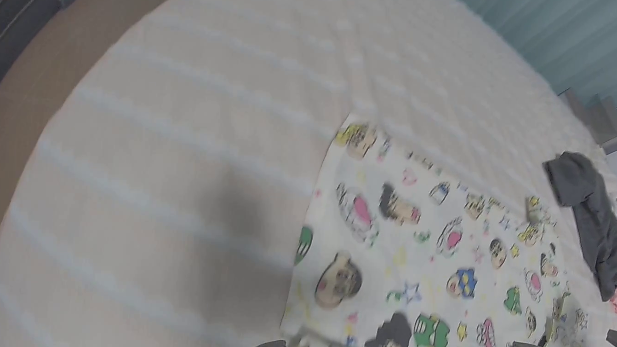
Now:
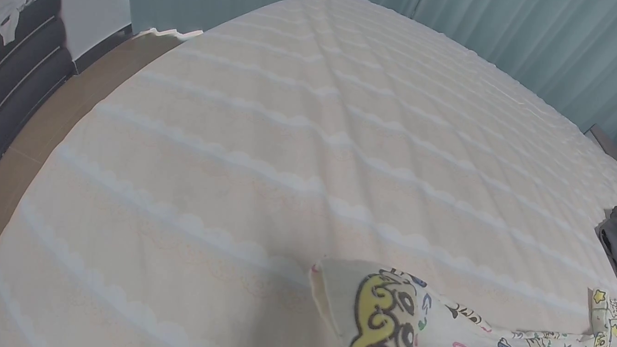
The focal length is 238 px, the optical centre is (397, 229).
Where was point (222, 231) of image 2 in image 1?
[285, 104]
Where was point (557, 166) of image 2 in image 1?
[519, 109]
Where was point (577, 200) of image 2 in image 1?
[530, 138]
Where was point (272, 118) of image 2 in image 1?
[308, 38]
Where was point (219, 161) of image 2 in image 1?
[275, 62]
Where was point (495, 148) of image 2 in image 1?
[467, 85]
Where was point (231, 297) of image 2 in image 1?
[294, 141]
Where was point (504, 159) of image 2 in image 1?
[472, 94]
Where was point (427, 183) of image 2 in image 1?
[413, 97]
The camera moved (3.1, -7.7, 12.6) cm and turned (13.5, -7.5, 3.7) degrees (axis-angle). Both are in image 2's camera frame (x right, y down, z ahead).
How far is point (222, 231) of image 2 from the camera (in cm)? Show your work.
Match in image 1: (285, 104)
Lens distortion: too large to triangulate
Depth by eye: about 15.9 cm
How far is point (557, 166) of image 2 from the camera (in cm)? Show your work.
Match in image 1: (519, 109)
Lens distortion: too large to triangulate
Depth by eye: about 50.1 cm
